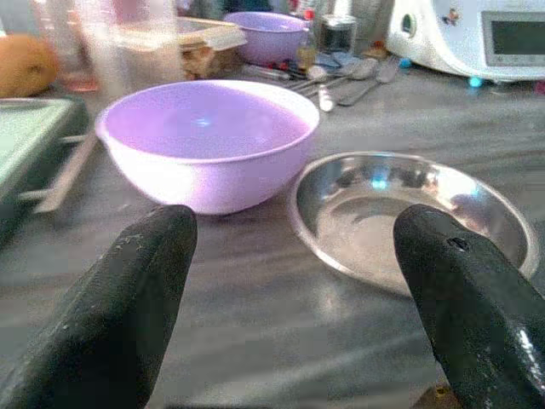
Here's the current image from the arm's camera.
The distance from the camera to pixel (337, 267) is 166 millimetres.
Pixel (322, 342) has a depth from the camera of 162 millimetres.
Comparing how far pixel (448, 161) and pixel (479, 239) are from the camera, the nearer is pixel (479, 239).
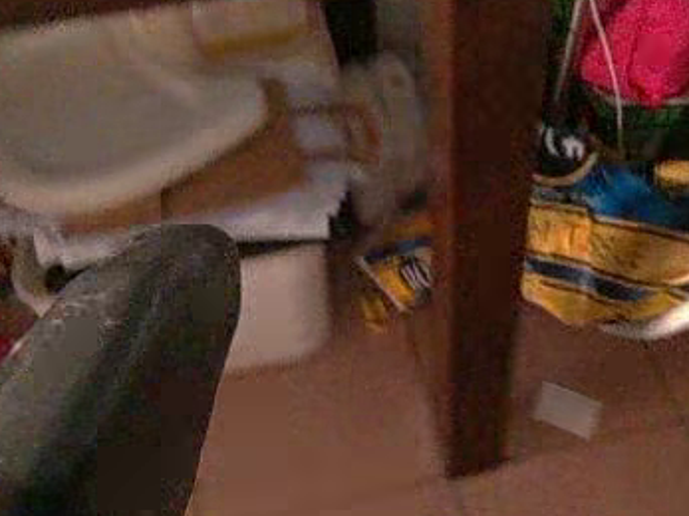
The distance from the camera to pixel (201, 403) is 91 millimetres.
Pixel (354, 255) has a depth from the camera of 1117 millimetres.
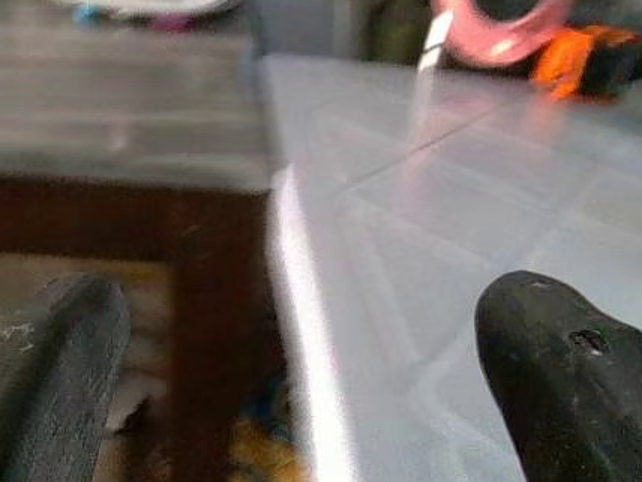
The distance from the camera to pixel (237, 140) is 408 millimetres.
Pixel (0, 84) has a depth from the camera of 437 millimetres.
